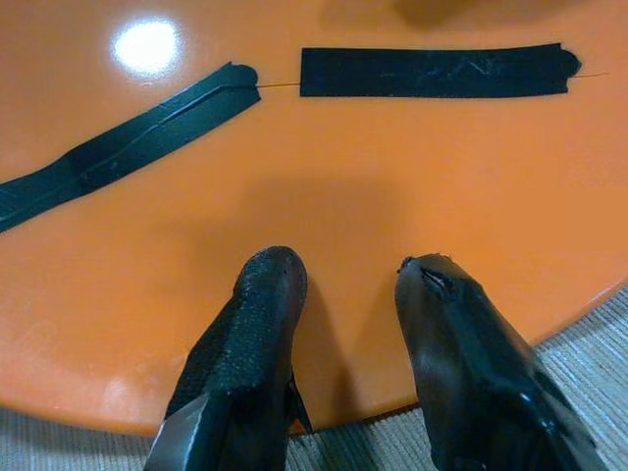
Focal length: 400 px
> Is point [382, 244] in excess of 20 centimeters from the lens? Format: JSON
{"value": false}
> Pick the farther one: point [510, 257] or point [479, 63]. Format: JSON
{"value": "point [479, 63]"}
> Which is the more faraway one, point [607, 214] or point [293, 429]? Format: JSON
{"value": "point [607, 214]"}
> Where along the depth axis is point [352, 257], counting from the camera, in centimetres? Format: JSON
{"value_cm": 11.2}
